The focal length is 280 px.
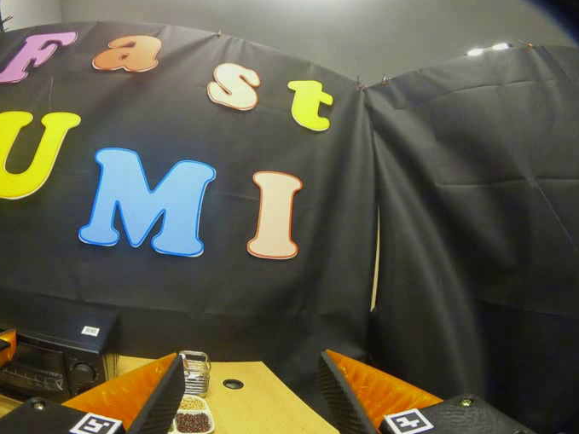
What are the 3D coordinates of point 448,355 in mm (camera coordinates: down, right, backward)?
(472, 535, -662)

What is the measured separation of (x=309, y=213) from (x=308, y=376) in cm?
62.5

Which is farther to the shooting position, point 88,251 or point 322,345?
point 322,345

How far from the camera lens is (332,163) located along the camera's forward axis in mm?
955

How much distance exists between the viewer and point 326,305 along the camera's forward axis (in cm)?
84.8

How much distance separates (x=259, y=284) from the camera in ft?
2.459

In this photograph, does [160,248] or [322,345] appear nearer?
[160,248]

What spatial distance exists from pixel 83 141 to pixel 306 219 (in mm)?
718

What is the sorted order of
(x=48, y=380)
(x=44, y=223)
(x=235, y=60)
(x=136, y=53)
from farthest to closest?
(x=235, y=60), (x=136, y=53), (x=44, y=223), (x=48, y=380)

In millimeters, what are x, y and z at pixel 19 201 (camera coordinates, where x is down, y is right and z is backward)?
(-73, -692, -447)

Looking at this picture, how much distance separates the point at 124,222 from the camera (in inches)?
23.13

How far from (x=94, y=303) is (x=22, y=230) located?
0.995 feet

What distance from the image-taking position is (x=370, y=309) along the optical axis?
913 mm

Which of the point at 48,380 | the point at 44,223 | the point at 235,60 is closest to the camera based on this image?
the point at 48,380

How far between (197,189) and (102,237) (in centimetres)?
28.8

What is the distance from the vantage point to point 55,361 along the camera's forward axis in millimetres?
240

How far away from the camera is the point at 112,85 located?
615 millimetres

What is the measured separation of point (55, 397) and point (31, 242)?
454mm

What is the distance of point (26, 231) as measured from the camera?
1.482ft

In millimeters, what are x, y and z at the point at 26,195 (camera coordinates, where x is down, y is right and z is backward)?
(-90, -672, -459)

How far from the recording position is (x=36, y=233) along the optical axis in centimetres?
46.7

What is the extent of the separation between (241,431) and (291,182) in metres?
0.764
